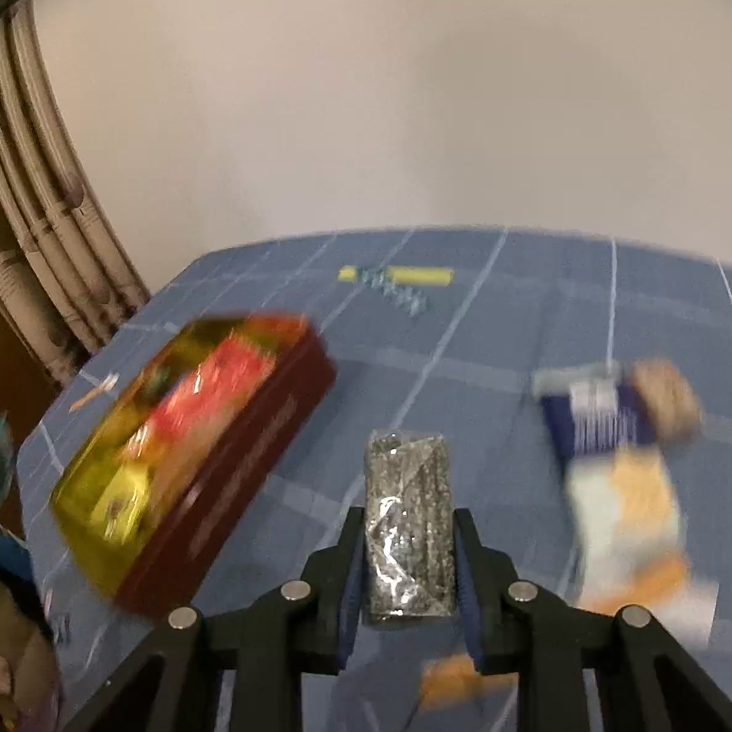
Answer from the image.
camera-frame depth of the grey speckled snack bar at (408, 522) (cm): 10.9
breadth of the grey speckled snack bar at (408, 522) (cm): 2.6
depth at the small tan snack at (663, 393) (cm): 17.7
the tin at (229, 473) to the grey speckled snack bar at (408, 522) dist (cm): 14.6
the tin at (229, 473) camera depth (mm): 208
